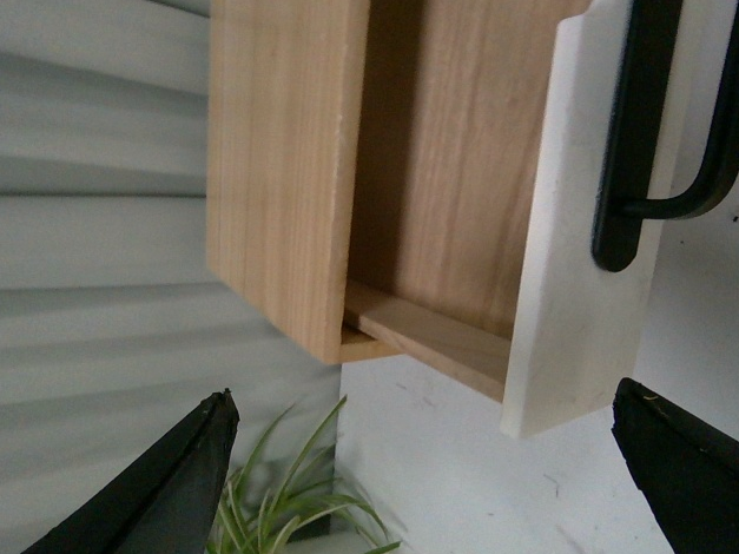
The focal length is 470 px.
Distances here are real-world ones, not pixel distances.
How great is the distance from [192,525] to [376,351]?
0.632ft

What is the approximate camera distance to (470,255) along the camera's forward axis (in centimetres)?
26.6

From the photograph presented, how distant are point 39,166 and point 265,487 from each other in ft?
1.494

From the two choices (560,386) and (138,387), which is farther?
(138,387)

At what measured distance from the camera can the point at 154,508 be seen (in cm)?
6.9

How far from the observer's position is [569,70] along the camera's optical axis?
141 millimetres

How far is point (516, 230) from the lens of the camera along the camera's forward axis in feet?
0.787

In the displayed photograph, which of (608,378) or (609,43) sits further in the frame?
(608,378)

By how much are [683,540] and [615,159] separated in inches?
4.52

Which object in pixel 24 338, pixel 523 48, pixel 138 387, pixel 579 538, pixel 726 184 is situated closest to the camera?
pixel 726 184

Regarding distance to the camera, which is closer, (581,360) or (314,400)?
(581,360)

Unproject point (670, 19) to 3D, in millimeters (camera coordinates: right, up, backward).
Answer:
(98, 84, -154)

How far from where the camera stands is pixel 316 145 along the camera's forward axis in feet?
0.810

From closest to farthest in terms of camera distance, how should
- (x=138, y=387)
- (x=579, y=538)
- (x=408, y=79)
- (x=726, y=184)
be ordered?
(x=726, y=184), (x=408, y=79), (x=579, y=538), (x=138, y=387)

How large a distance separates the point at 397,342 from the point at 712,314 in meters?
0.192

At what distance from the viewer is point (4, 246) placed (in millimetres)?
412

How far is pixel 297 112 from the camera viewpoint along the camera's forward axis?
26.4 centimetres

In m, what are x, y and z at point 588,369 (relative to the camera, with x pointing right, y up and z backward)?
(0.083, -0.035, -0.178)

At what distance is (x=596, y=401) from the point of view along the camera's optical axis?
0.187 metres

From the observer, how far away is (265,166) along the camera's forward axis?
1.016 feet

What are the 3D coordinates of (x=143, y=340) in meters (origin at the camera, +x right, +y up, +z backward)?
(-0.243, -0.068, -0.501)

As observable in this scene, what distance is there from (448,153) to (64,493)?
0.518 m

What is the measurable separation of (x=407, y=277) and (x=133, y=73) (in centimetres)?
33.4
